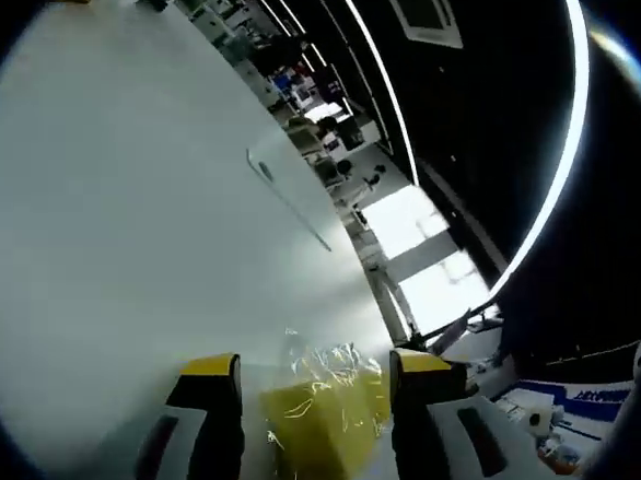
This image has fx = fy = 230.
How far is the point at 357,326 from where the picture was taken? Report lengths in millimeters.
438 mm
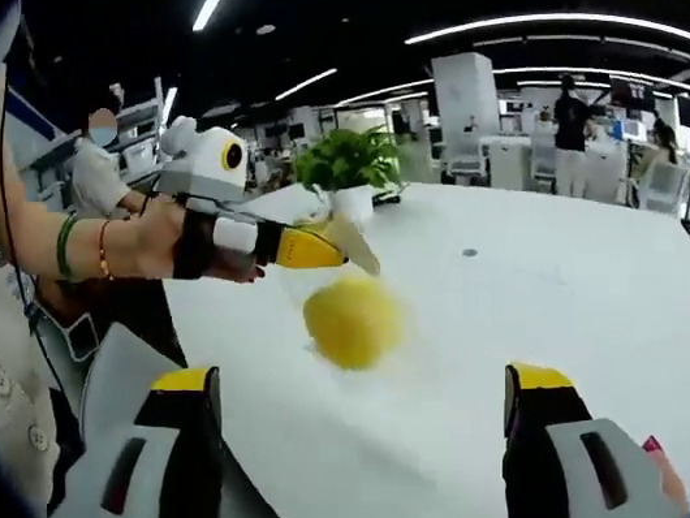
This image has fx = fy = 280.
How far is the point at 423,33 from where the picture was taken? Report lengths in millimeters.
3185 mm
